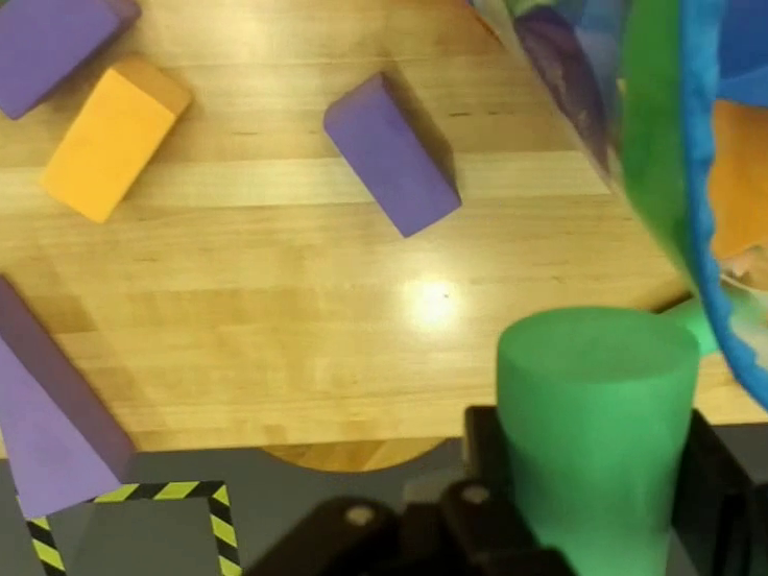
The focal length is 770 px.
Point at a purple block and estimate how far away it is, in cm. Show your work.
Position in the image: (367, 126)
Edge pixels: (348, 94), (430, 223)
Span in pixels = sqrt((430 - 348)^2 + (223 - 94)^2) = 153 px
Real span: about 7.7 cm
Distance from the camera = focal length * real span / span in pixels = 770 * 7.7 / 153 = 38.8 cm
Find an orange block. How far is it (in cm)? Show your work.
Position in the image: (136, 105)
Edge pixels: (67, 203), (159, 70)
Span in pixels = sqrt((159 - 67)^2 + (203 - 70)^2) = 162 px
Real span: about 8.2 cm
Distance from the camera = focal length * real span / span in pixels = 770 * 8.2 / 162 = 39.0 cm
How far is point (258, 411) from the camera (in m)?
0.52
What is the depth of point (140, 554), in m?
1.92
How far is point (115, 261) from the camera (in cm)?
45.0
